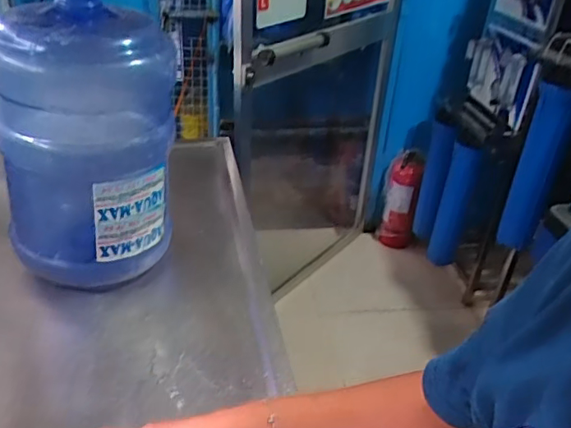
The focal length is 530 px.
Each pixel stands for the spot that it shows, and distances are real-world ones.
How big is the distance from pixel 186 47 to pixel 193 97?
257 mm

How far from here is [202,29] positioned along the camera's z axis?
271.1 centimetres

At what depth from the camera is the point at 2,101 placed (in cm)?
64.8

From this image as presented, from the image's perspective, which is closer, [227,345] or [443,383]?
[443,383]

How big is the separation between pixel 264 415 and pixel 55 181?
444 mm

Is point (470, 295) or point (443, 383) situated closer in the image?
point (443, 383)

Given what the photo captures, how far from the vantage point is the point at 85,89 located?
0.63m

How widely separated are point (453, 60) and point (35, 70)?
192.6 cm

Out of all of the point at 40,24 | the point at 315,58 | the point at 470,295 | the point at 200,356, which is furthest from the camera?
the point at 470,295

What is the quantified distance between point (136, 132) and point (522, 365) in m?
0.55

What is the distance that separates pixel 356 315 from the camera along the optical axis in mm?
2086

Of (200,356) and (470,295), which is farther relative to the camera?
(470,295)

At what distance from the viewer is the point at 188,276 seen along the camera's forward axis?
84.4cm

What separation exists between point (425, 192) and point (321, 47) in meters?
0.91

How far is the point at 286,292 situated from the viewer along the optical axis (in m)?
2.11

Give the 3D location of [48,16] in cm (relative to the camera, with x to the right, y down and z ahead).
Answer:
(-29.6, -24.7, 63.9)

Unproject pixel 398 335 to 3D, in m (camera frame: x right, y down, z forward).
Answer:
(0.415, 0.455, 2.030)

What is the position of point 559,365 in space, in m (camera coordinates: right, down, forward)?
(0.129, 0.072, 0.266)

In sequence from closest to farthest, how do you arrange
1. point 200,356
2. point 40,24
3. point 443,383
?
point 443,383 → point 40,24 → point 200,356

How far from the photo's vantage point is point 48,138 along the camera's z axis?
0.64 m

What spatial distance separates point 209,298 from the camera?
800 millimetres

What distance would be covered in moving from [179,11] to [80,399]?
2271 millimetres

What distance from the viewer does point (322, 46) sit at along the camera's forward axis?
1655mm
